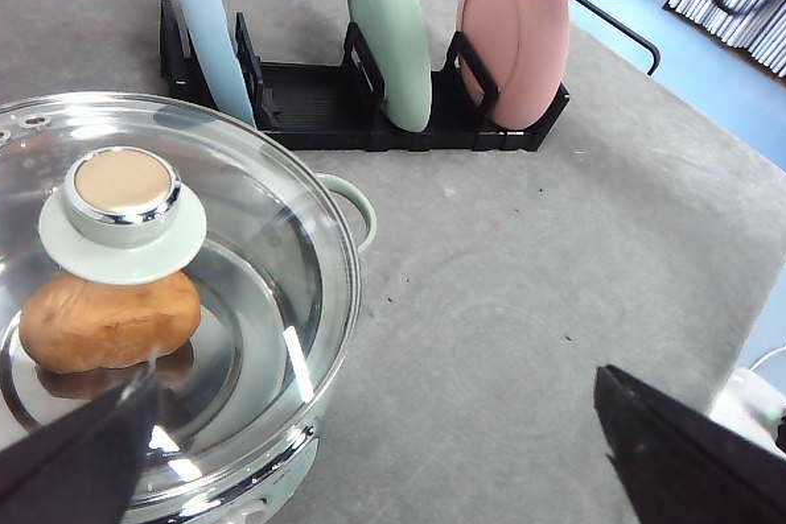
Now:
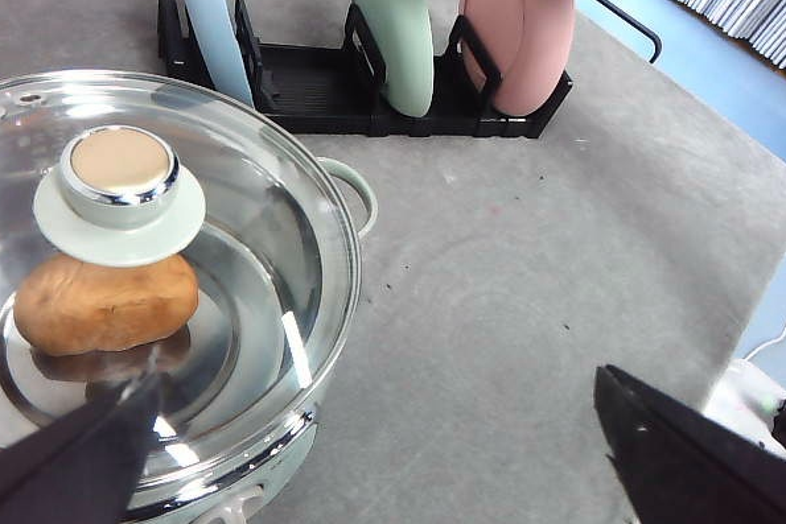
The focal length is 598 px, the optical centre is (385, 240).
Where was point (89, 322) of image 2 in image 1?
[93, 340]
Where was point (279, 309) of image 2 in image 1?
[280, 323]
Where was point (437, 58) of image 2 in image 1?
[435, 73]
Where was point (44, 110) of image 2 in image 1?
[48, 132]
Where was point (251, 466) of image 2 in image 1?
[254, 481]
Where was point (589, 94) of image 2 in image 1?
[587, 106]
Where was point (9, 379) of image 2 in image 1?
[15, 397]
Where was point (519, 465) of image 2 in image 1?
[522, 477]
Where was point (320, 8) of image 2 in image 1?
[319, 27]
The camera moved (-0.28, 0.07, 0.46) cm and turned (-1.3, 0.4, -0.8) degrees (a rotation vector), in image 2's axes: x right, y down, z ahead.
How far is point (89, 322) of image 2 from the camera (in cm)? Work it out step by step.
In image 1: (93, 340)
Lens distortion: small
Without the rotation = (93, 340) rotated by (1.3, -0.4, 0.8) degrees = (88, 322)
Parallax in x = 88 - 89 = -1 px, too small to triangulate
Depth by eye ≈ 32.1 cm
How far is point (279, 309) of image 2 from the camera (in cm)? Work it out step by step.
In image 1: (280, 323)
Lens distortion: small
Without the rotation = (280, 323) rotated by (1.3, -0.4, 0.8) degrees = (275, 308)
Parallax in x = 275 - 279 = -4 px, too small to triangulate
Depth by eye ≈ 40.4 cm
